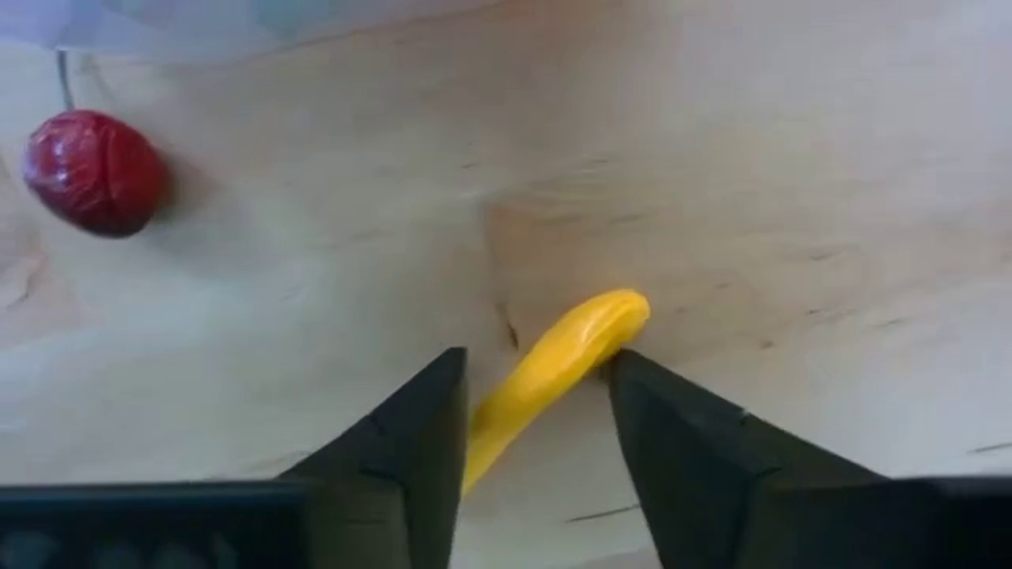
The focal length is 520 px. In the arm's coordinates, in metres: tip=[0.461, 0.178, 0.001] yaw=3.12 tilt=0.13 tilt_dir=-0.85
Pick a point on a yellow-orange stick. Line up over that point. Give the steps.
Yellow-orange stick: at (557, 367)
Going straight down, the gripper lands at: (554, 371)
Gap right in the picture ≈ 0.001 m
Gap up in the picture ≈ 0.004 m
Picture right, in the arm's axes = (cos(yaw), sin(yaw)) = (cos(3.12), sin(3.12)) = (-1.000, 0.022)
Picture up, in the arm's axes = (-sin(yaw), cos(yaw)) = (-0.022, -1.000)
Move = gap right * picture right + gap up * picture up = 0.001 * (-1.000, 0.022) + 0.004 * (-0.022, -1.000) = (-0.001, -0.004) m
Goal = tip + move = (0.461, 0.178) + (-0.001, -0.004) = (0.460, 0.174) m
Distance to move = sqrt((-0.001)^2 + (-0.004)^2) = 0.004 m
Lined up before the move (within 0.02 m)? 0.004 < 0.02, so yes
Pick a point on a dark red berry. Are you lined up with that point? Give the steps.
Dark red berry: at (95, 171)
Going straight down, the gripper lands at: (554, 371)
Gap right in the picture ≈ -0.083 m
Gap up in the picture ≈ 0.042 m
Picture right, in the arm's axes = (cos(yaw), sin(yaw)) = (cos(3.12), sin(3.12)) = (-1.000, 0.022)
Picture up, in the arm's axes = (-sin(yaw), cos(yaw)) = (-0.022, -1.000)
Move = gap right * picture right + gap up * picture up = -0.083 * (-1.000, 0.022) + 0.042 * (-0.022, -1.000) = (0.082, -0.044) m
Goal = tip + move = (0.461, 0.178) + (0.082, -0.044) = (0.543, 0.134) m
Distance to move = sqrt(0.082^2 + (-0.044)^2) = 0.093 m
Lined up (within 0.02 m)? 0.093 >= 0.02, so no
